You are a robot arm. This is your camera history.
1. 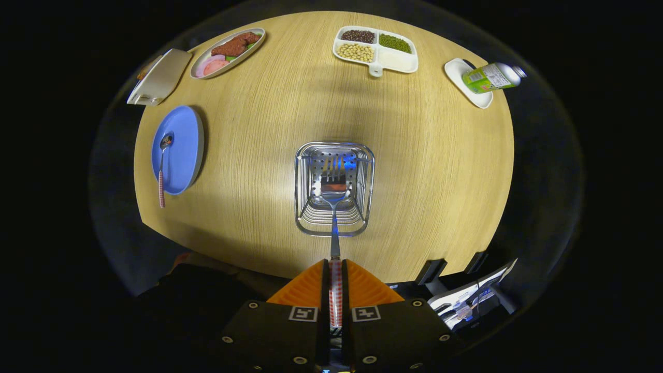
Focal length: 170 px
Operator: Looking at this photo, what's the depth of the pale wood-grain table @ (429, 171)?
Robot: approximately 253 mm
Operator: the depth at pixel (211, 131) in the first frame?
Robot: approximately 231 mm
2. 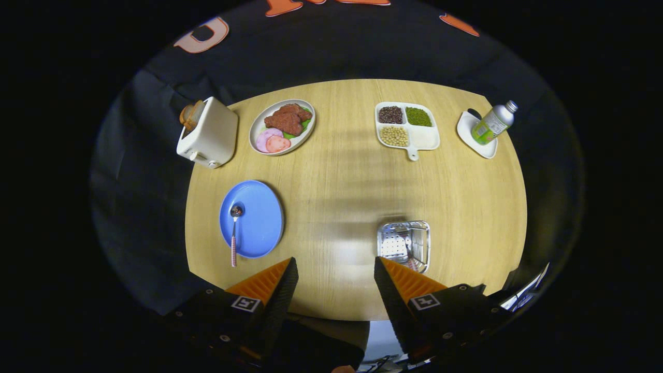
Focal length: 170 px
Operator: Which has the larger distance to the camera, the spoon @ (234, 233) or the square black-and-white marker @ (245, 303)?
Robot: the spoon
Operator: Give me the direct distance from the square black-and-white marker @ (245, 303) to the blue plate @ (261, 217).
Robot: approximately 337 mm
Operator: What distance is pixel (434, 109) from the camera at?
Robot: approximately 362 mm
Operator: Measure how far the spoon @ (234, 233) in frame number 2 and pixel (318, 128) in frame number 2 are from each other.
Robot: approximately 368 mm
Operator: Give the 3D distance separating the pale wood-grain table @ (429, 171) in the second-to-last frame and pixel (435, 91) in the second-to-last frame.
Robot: approximately 175 mm
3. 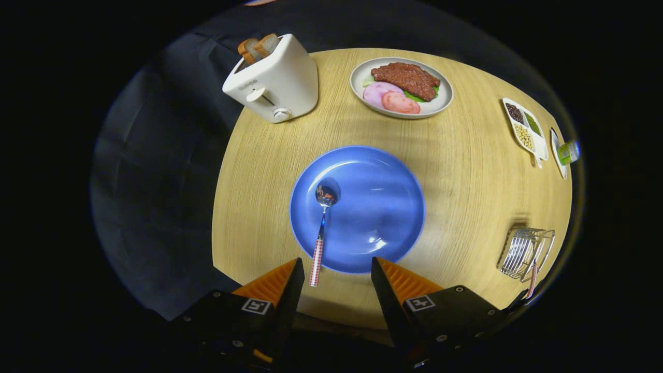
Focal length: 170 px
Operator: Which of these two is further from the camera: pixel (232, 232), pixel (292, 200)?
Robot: pixel (232, 232)
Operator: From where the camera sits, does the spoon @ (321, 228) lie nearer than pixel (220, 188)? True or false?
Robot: true
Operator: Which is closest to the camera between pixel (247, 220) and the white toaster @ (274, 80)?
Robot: the white toaster @ (274, 80)
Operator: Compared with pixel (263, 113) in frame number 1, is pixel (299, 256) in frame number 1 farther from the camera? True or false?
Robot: true
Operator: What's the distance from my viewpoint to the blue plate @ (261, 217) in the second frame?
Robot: approximately 372 mm
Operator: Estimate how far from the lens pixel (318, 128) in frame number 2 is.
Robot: approximately 407 mm
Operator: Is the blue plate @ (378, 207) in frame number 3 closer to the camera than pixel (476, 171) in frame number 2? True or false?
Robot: true
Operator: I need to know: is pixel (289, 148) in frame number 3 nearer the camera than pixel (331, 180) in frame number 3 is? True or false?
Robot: false
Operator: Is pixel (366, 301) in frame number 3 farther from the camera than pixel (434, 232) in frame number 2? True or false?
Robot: false
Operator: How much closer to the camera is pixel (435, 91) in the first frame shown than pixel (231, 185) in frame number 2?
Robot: 212 mm
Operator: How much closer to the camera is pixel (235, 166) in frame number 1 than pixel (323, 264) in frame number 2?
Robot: 83 mm
